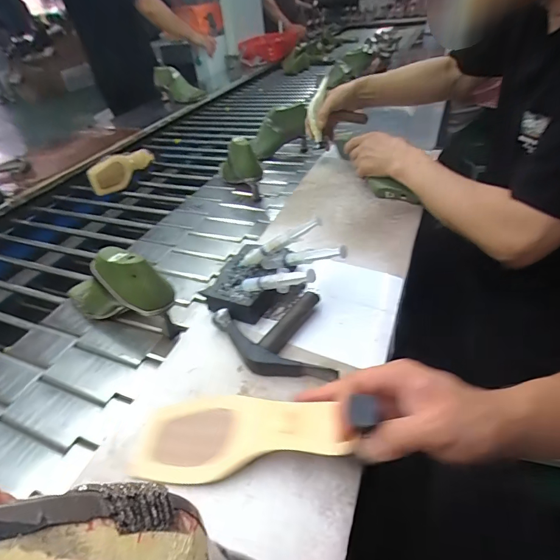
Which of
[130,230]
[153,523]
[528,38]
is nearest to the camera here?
[153,523]

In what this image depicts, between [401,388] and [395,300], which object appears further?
[395,300]

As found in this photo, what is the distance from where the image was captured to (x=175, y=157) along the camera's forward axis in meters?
1.19

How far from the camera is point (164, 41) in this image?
2135mm

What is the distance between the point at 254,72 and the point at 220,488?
8.113 feet

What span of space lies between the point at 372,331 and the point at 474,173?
6.496ft

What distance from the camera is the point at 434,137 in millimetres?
1227

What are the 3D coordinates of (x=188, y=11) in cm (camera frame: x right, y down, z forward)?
(-54.4, -159.2, 217.5)

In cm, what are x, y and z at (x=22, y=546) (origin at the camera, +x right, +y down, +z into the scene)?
(-8.0, 8.3, 11.4)

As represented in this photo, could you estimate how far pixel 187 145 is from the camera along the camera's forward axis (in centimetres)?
129.1

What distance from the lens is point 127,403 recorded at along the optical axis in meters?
0.47

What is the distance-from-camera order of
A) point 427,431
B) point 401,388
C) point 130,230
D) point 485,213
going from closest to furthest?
point 427,431
point 401,388
point 485,213
point 130,230

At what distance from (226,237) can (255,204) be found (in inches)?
5.42

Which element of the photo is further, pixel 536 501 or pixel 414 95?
pixel 414 95

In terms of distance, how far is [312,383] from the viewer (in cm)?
40.0

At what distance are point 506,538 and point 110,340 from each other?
57.3 centimetres

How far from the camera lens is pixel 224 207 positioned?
0.86 m

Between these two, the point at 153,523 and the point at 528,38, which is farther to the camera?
the point at 528,38

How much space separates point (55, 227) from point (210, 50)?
5.681ft

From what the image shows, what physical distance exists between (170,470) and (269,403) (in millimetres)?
108

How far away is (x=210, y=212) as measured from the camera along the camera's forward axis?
2.791 feet

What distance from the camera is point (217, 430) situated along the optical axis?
1.162ft

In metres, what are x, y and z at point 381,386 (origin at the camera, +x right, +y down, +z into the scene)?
(0.082, 0.086, 0.296)
